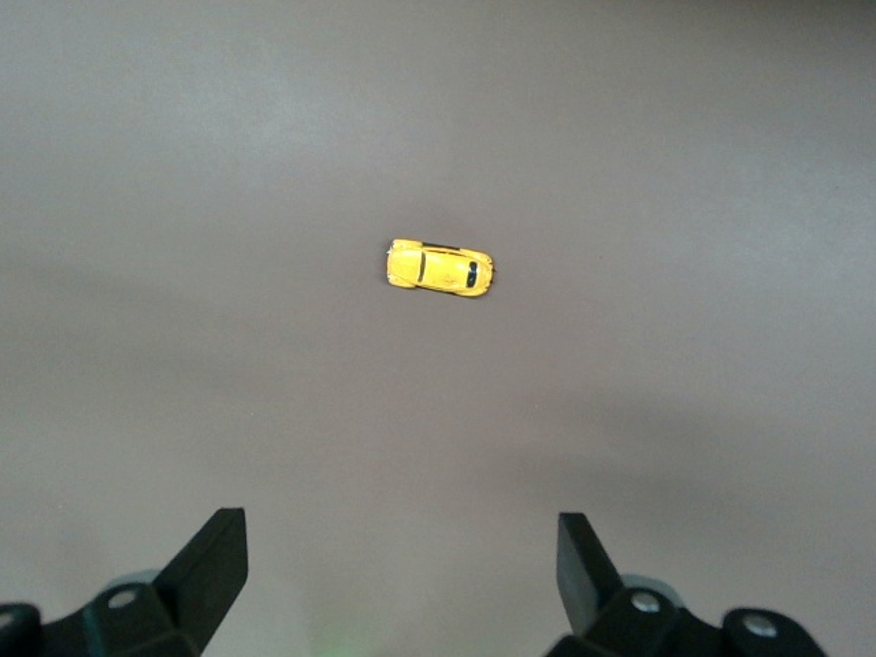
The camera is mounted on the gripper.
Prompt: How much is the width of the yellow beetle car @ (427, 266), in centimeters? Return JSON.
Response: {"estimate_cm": 4.4}

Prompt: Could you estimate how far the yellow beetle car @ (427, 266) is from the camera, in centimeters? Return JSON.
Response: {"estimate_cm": 52.2}

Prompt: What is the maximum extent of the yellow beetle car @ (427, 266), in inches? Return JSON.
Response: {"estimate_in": 4.2}

